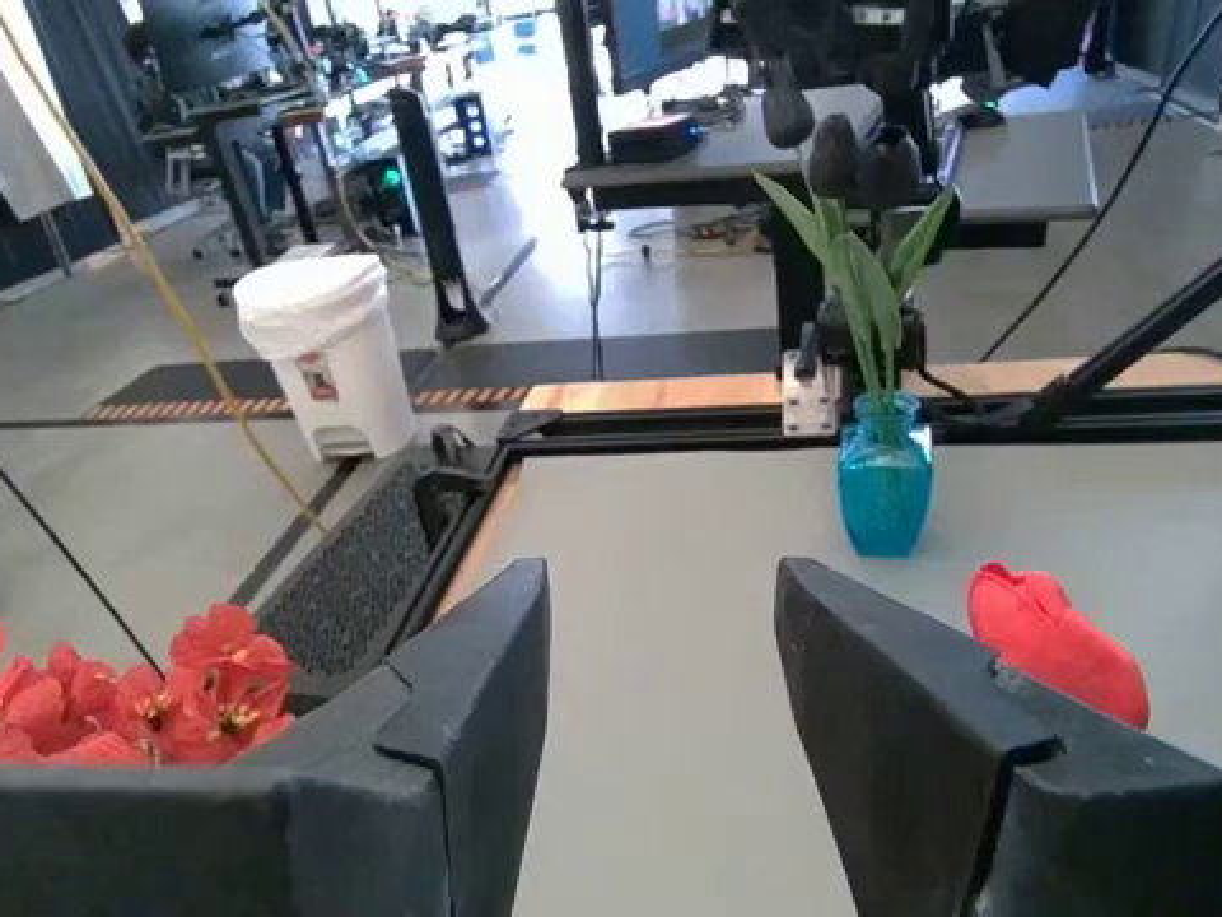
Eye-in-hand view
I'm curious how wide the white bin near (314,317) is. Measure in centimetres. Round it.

37 centimetres

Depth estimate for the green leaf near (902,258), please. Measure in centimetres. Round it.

58 centimetres

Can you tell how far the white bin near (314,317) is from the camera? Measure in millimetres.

2346 millimetres

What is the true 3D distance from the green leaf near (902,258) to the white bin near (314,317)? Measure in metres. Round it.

2.05 metres

